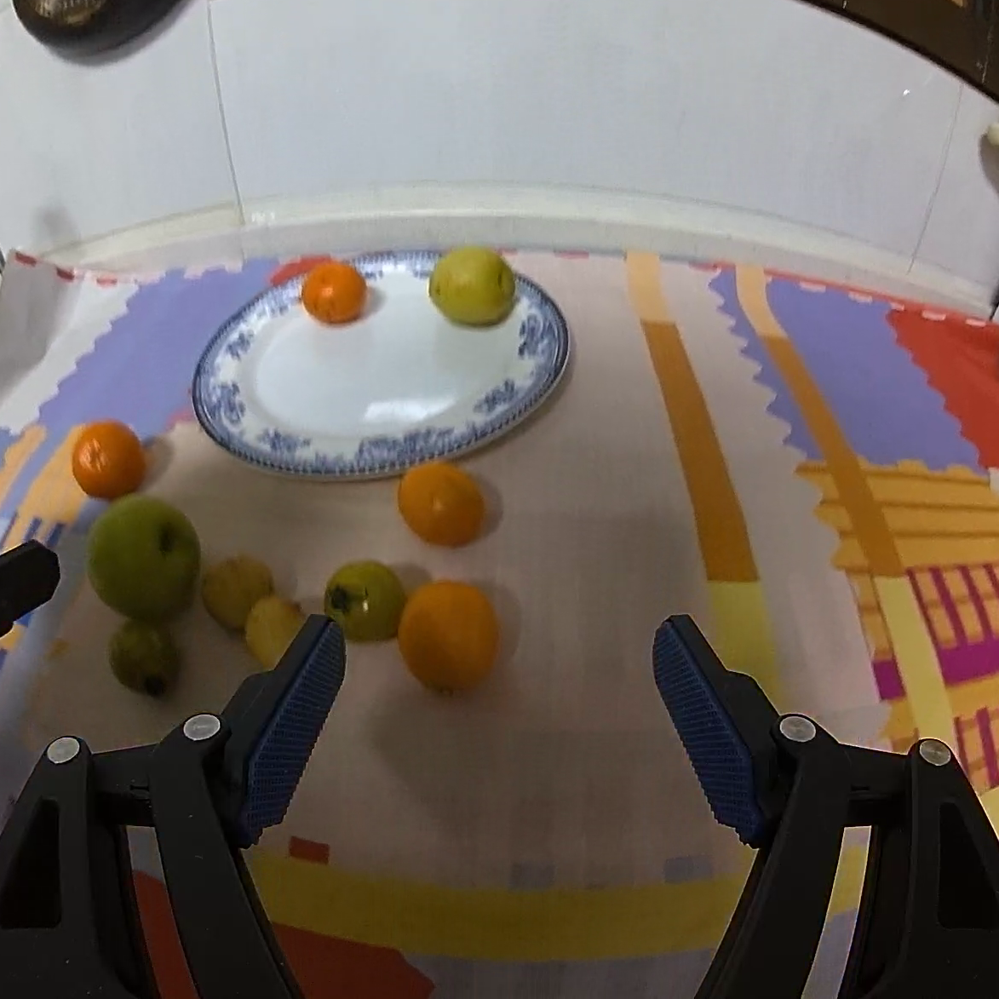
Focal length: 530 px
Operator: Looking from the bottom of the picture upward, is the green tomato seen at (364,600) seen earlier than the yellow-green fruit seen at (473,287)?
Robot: Yes.
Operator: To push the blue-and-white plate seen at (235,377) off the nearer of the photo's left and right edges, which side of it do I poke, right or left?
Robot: Right.
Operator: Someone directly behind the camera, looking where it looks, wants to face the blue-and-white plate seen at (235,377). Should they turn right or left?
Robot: Left.
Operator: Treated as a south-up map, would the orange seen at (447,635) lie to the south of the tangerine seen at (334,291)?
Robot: No.
